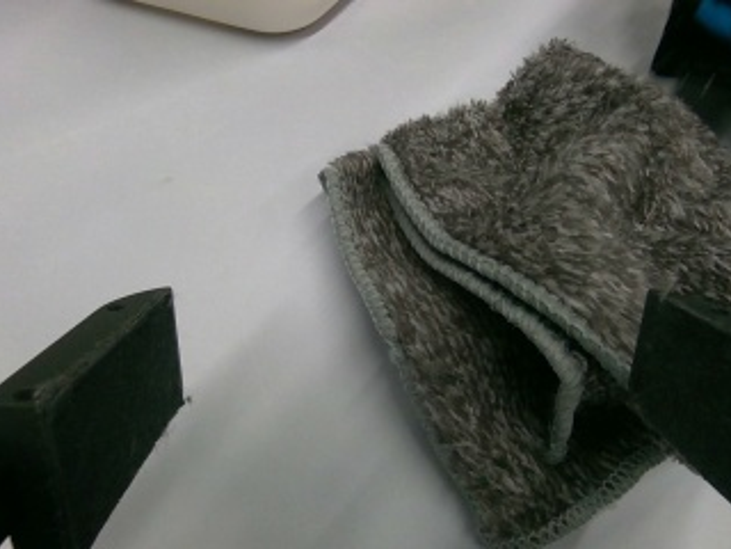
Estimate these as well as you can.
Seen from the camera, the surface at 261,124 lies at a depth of 23 cm.
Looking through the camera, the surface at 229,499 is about 14 cm away.
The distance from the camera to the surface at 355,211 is 17 cm.
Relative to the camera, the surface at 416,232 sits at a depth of 16 cm.
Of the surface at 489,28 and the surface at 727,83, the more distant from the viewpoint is the surface at 489,28.
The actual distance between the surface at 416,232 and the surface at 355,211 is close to 3 cm.
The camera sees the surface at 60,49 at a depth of 27 cm.
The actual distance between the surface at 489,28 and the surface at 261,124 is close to 14 cm.
